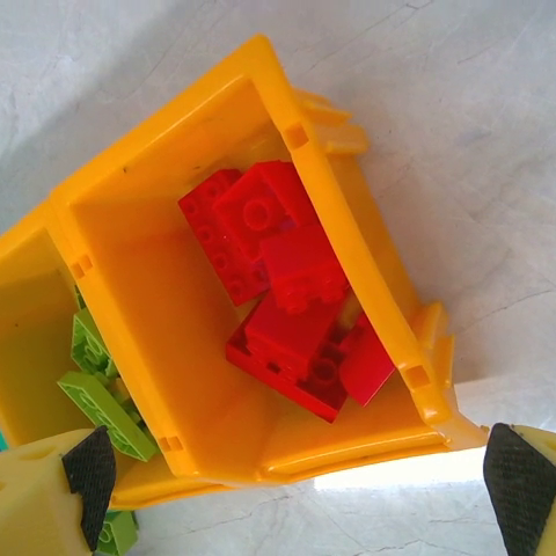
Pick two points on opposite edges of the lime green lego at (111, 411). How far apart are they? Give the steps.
Actual size ≈ 6.7 cm
Edge pixels: (75, 372), (151, 456)
Apparent size = sqrt((151 - 75)^2 + (456 - 372)^2) = 113 px
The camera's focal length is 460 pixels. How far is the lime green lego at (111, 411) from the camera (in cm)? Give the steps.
Distance = focal length * actual size / apparent size = 460 * 6.7 / 113 = 27.3 cm
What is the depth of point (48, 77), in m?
0.282
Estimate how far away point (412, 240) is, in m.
0.217
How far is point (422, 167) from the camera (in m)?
0.207
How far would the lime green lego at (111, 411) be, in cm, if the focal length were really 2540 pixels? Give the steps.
Distance = focal length * actual size / apparent size = 2540 * 6.7 / 113 = 150.6 cm
